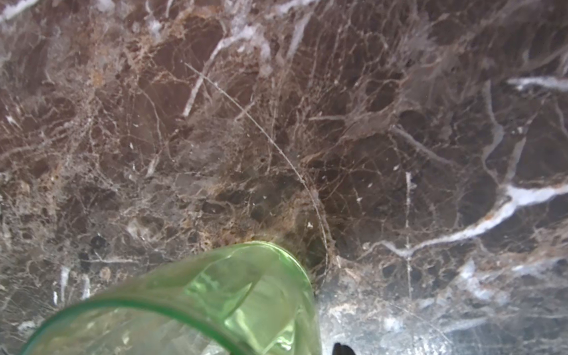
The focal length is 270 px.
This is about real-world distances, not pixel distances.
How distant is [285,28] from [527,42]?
105 millimetres

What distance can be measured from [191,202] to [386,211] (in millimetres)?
105

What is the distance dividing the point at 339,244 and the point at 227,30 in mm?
117

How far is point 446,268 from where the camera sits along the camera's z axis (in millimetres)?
125

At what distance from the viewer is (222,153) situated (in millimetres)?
148

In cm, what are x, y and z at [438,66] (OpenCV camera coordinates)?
(6.9, -4.6, 12.5)

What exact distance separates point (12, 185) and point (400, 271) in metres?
0.24

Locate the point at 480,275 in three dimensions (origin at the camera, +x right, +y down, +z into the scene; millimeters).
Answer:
(94, 44, 122)

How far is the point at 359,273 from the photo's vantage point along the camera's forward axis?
0.13 m

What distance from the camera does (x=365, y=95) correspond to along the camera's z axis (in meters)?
0.13

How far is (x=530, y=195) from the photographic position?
0.12 m

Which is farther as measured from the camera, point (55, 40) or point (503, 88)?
point (55, 40)

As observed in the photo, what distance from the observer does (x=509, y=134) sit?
4.69 inches

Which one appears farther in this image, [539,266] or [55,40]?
[55,40]

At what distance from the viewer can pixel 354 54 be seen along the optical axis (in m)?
0.13

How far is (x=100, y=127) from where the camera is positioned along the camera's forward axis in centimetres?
16.3

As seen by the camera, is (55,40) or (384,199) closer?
(384,199)

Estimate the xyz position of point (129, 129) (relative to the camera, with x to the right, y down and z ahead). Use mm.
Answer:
(-88, -24, 159)

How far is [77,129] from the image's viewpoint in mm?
167

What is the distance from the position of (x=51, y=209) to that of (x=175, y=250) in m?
0.09

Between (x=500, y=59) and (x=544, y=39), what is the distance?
17 millimetres
